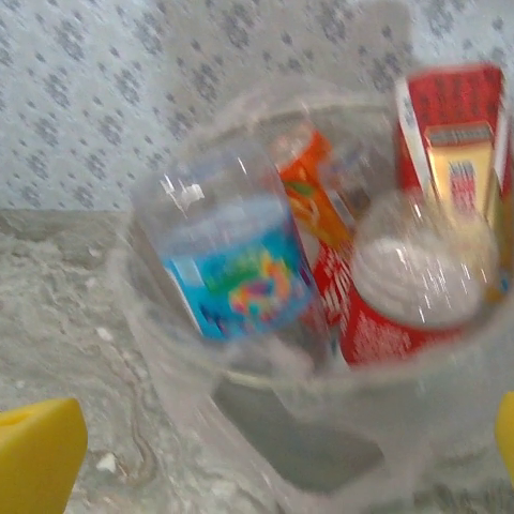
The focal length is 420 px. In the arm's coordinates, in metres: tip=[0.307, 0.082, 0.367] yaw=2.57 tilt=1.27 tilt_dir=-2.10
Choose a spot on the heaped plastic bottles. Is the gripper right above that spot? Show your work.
Heaped plastic bottles: at (232, 269)
Spot straight below the gripper: below the image
Gap right in the image ≈ -0.031 m
Gap up in the image ≈ 0.091 m
Image right, in the arm's axes = (cos(yaw), sin(yaw)) = (cos(2.57), sin(2.57)) = (-0.841, 0.541)
Image up, in the arm's axes = (-sin(yaw), cos(yaw)) = (-0.541, -0.841)
Move = gap right × image right + gap up × image up = -0.031 × (-0.841, 0.541) + 0.091 × (-0.541, -0.841) = (-0.023, -0.093) m
Target = tip + move = (0.307, 0.082) + (-0.023, -0.093) = (0.284, -0.011) m
Length of the move = √((-0.023)² + (-0.093)²) = 0.096 m
Lined up (within 0.02 m)? 0.096 ≥ 0.02, so no
